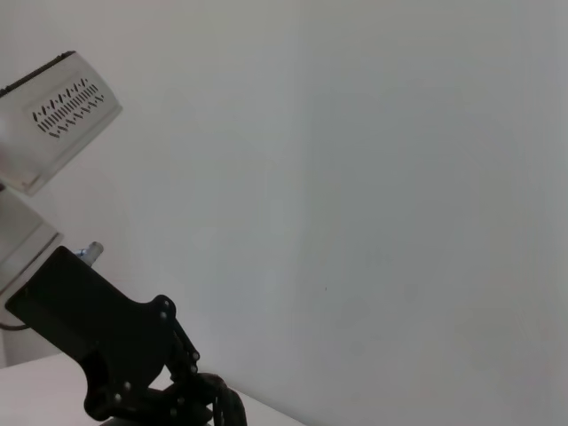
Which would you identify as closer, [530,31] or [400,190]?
[530,31]

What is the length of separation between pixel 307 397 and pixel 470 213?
0.290 meters

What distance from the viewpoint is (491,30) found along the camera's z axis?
1.264ft

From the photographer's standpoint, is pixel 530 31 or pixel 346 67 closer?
pixel 530 31

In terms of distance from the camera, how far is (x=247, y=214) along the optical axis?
0.618m

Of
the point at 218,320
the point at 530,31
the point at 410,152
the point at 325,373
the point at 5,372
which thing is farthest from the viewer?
the point at 5,372

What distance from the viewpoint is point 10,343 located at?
4.359 feet

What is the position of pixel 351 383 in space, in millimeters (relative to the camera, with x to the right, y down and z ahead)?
(61, 168, 536)

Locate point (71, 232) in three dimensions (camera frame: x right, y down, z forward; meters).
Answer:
(-0.408, 0.033, 1.011)

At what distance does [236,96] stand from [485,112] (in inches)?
11.53

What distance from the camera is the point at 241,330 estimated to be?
0.660m

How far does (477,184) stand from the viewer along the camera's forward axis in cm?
40.9

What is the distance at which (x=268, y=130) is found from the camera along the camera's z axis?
57.1 cm

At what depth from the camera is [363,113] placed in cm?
47.6

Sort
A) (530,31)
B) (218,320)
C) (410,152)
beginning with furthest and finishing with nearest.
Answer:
(218,320)
(410,152)
(530,31)

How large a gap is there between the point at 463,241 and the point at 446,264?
2.5cm

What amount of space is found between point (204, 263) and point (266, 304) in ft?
0.409

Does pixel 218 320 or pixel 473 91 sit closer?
pixel 473 91

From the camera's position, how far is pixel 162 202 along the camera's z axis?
2.471 feet

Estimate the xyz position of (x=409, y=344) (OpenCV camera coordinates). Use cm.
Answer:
(10.5, 11.5, 47.6)

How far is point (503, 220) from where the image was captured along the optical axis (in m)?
0.398

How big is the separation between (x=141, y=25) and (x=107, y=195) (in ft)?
0.949

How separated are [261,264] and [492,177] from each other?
0.963ft
